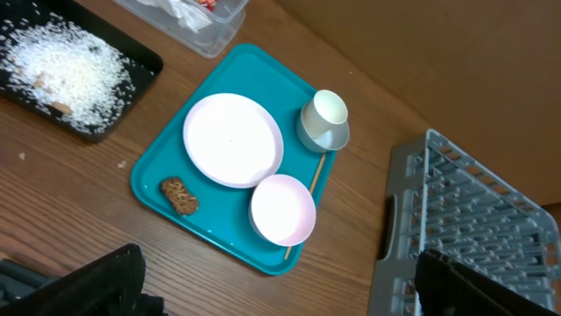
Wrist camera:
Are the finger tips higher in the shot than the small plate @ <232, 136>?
no
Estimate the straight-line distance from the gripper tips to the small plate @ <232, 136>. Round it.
45 cm
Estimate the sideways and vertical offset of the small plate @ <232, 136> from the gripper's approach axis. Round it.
left: 9 cm, then down: 12 cm
